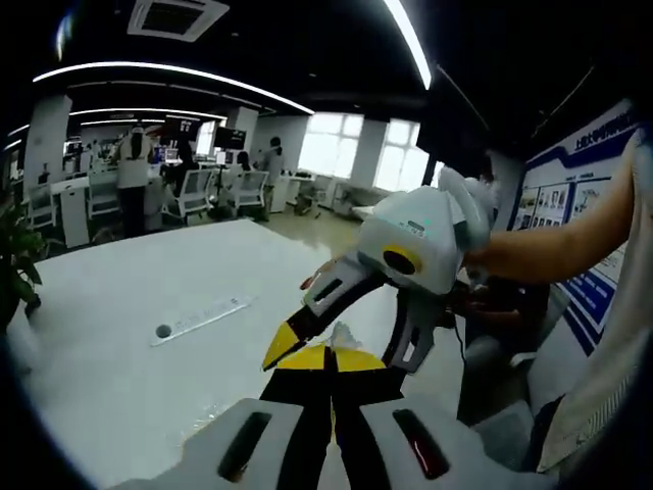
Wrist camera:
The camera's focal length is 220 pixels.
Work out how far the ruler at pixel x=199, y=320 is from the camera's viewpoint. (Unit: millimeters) Estimated at 424 millimeters.
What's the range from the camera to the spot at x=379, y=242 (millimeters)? Its depth is about 126 millimeters.
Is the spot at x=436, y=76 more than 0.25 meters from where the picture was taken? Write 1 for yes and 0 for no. 1
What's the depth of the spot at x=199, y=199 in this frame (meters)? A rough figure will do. Depth: 2.33 meters.
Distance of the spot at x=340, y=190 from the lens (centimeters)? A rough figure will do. Somewhere near 511 centimeters.
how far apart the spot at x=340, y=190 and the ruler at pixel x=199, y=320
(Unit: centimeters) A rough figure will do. It comes to 495 centimeters.
